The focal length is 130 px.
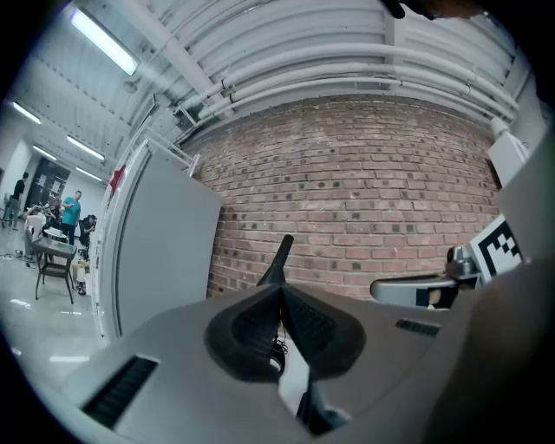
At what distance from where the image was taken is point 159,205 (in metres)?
0.44

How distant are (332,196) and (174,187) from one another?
77.0 cm

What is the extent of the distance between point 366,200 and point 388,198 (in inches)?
4.79

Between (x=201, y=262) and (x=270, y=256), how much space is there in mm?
391

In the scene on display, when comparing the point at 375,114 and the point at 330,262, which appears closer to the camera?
the point at 330,262

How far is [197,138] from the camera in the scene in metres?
1.48

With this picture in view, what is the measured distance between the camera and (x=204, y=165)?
1.15m

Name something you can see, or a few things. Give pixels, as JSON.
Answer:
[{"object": "lamp", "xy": [280, 259]}]

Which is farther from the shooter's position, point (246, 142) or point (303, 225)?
point (246, 142)

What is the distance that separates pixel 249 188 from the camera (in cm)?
84.4

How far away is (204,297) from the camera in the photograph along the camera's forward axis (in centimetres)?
64.4

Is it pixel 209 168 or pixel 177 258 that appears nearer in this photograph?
pixel 177 258

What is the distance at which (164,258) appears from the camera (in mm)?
455

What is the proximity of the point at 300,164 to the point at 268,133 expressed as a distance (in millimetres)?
471

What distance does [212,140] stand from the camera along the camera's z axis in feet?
4.13

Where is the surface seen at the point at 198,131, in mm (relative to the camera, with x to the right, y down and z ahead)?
(-1187, -1345, 1542)

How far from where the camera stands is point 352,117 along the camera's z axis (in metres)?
0.72

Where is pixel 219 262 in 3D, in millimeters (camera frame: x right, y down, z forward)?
(-369, 260, 771)
